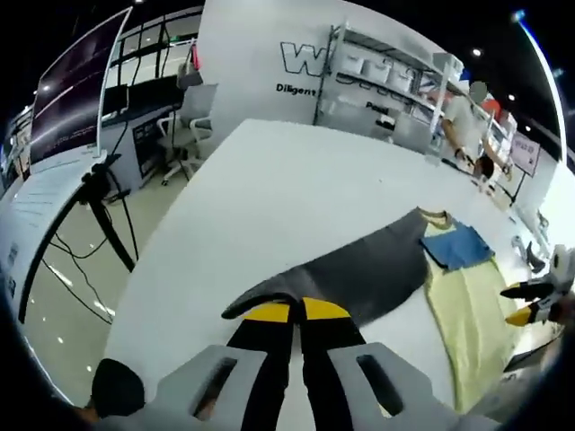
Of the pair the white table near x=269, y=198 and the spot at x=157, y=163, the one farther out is the spot at x=157, y=163.
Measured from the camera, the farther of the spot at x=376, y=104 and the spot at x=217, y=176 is the spot at x=376, y=104.
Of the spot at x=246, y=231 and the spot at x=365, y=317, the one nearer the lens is the spot at x=365, y=317.
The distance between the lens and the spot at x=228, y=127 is 92 inches.
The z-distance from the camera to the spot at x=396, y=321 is 7 inches.
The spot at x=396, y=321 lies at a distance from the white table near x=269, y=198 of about 11 inches.
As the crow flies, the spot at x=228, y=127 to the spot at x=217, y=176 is 93 inches.
